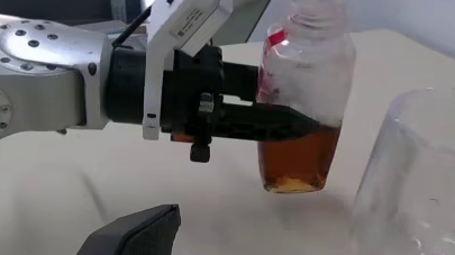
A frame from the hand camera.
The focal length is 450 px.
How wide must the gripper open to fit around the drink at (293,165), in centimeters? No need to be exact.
6 cm wide.

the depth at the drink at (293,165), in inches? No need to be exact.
That's 13 in.

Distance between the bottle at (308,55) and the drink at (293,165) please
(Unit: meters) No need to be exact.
0.09 m or so.

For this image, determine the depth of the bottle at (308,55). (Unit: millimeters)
I'd estimate 282 mm.

